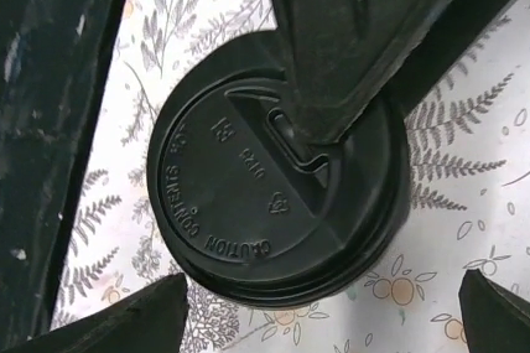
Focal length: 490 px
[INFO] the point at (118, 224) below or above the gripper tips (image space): above
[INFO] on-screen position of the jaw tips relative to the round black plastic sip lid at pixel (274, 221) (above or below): below
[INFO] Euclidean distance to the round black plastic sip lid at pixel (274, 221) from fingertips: 2.5 cm
